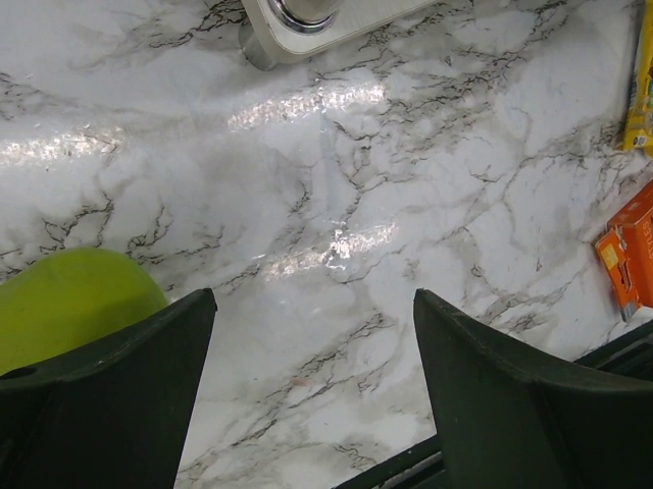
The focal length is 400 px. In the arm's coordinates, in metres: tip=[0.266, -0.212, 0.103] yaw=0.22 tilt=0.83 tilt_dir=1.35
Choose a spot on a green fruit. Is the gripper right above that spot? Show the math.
Green fruit: at (78, 295)
Spot straight below the gripper: (252, 261)
Offset right in the image ≈ -0.080 m
Offset up in the image ≈ 0.001 m
Image right, in the arm's axes = (cos(yaw), sin(yaw)) = (cos(0.22), sin(0.22)) = (0.976, 0.218)
Image up, in the arm's axes = (-sin(yaw), cos(yaw)) = (-0.218, 0.976)
Move = offset right × image right + offset up × image up = -0.080 × (0.976, 0.218) + 0.001 × (-0.218, 0.976) = (-0.078, -0.016) m
Target = tip + move = (0.266, -0.212) + (-0.078, -0.016) = (0.188, -0.228) m
Distance to move = √((-0.078)² + (-0.016)²) = 0.080 m
Lined up (within 0.02 m)? 0.080 ≥ 0.02, so no
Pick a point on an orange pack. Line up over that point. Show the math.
Orange pack: at (624, 249)
Spot straight below the gripper: (252, 261)
Offset right in the image ≈ 0.335 m
Offset up in the image ≈ -0.011 m (measured in the arm's xy plane; from this camera angle, the point appears above the landing spot)
Image right, in the arm's axes = (cos(yaw), sin(yaw)) = (cos(0.22), sin(0.22)) = (0.976, 0.218)
Image up, in the arm's axes = (-sin(yaw), cos(yaw)) = (-0.218, 0.976)
Move = offset right × image right + offset up × image up = 0.335 × (0.976, 0.218) + (-0.011) × (-0.218, 0.976) = (0.329, 0.062) m
Target = tip + move = (0.266, -0.212) + (0.329, 0.062) = (0.595, -0.150) m
Distance to move = √(0.329² + 0.062²) = 0.335 m
Lined up to begin with (within 0.02 m)? 0.335 ≥ 0.02, so no
